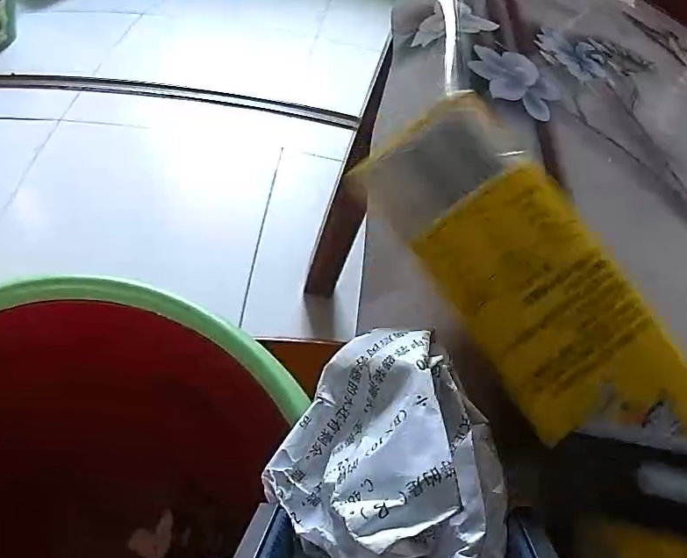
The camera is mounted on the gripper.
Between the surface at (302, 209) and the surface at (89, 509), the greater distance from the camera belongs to the surface at (302, 209).
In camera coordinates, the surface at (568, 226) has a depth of 106mm.
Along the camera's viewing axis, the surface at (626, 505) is 83mm out.
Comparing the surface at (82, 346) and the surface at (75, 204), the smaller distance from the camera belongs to the surface at (82, 346).
